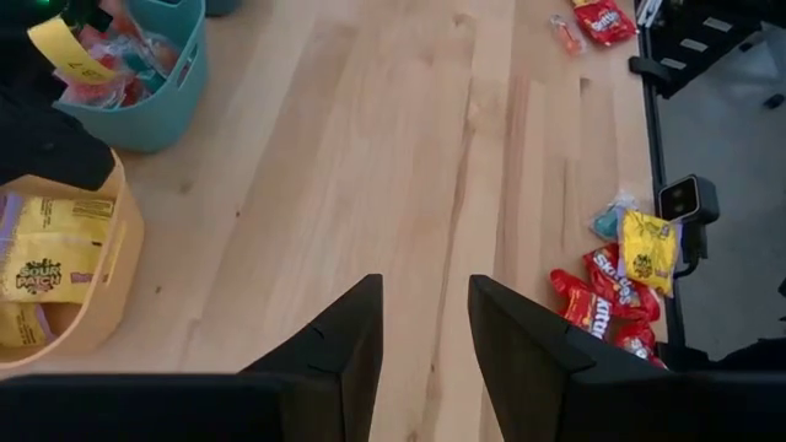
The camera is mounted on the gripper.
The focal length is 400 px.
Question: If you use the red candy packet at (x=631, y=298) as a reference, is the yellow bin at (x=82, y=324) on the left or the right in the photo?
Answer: left

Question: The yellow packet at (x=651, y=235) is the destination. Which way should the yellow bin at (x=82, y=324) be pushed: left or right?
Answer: right

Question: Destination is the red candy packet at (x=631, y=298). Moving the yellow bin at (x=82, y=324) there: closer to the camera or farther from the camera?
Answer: farther

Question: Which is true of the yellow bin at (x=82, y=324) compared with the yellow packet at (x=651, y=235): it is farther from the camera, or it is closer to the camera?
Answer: closer

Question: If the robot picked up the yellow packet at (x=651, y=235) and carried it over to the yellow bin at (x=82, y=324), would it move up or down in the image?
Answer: down

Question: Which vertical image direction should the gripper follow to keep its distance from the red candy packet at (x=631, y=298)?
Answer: up

